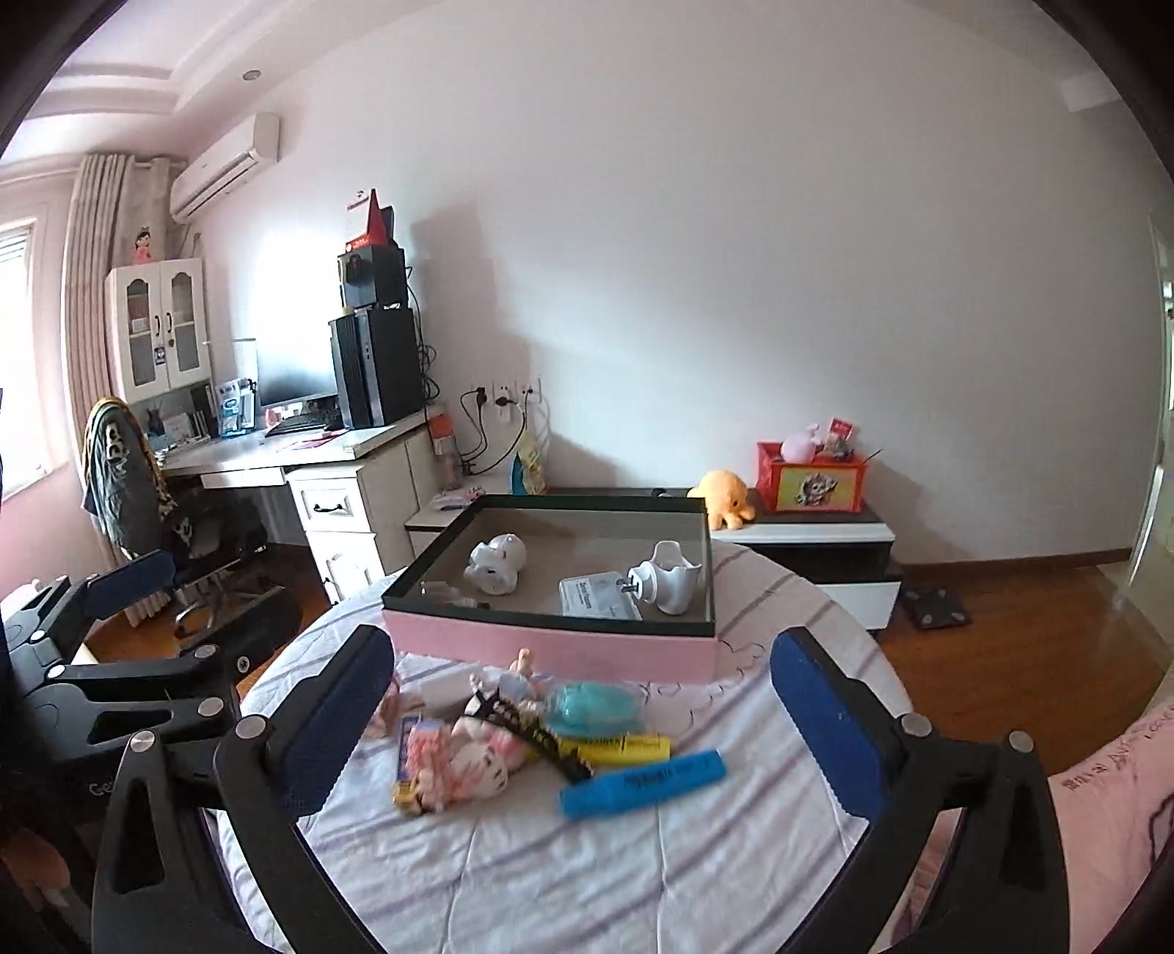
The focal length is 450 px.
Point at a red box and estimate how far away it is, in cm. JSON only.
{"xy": [811, 481], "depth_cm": 123.6}
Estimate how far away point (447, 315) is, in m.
1.470
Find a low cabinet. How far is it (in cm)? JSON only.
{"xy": [815, 533], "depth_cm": 115.5}
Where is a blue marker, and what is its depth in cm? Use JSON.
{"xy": [643, 782], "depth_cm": 23.3}
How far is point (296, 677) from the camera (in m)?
0.336
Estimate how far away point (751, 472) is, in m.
1.480
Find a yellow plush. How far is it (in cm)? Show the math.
Location: (723, 500)
Endpoints: (706, 473), (743, 525)
Apparent size = √((743 - 706)² + (525 - 473)²) = 64 px
True size ≈ 18.4 cm
Depth = focal length · true size / apparent size = 450 · 18.4 / 64 = 129.4 cm
